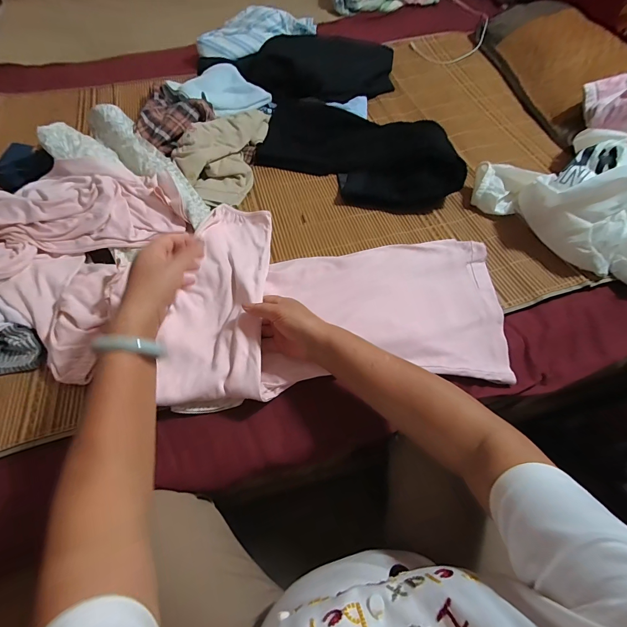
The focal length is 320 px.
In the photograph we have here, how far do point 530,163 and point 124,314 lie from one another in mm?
916

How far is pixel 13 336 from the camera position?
0.487 m

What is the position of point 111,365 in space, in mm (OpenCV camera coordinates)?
(-199, 51, 316)

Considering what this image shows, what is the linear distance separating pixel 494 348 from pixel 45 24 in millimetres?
1833

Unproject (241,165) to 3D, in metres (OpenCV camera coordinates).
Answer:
(-0.159, -0.325, 0.703)

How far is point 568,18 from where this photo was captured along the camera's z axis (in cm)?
90.0

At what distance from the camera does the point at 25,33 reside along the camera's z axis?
1.142 m

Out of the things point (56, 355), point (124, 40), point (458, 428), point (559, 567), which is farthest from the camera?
point (124, 40)

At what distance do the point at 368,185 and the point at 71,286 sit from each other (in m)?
0.574

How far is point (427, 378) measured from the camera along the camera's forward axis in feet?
1.224

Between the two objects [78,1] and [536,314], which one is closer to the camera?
[536,314]

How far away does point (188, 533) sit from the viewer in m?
0.405

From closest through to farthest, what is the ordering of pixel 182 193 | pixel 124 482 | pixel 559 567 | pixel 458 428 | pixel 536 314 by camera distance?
pixel 559 567 < pixel 124 482 < pixel 458 428 < pixel 536 314 < pixel 182 193

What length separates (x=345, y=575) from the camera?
1.143 feet

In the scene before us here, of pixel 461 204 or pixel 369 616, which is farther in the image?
pixel 461 204

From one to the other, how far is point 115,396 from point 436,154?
67.8cm

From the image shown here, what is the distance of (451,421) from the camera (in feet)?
1.147

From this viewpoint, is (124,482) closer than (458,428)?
Yes

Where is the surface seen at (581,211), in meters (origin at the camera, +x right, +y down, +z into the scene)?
(0.444, -0.169, 0.531)

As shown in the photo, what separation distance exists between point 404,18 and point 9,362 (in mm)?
1592

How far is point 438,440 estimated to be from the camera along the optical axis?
1.171 ft

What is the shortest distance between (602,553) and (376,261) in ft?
1.441

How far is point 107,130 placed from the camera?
2.263ft
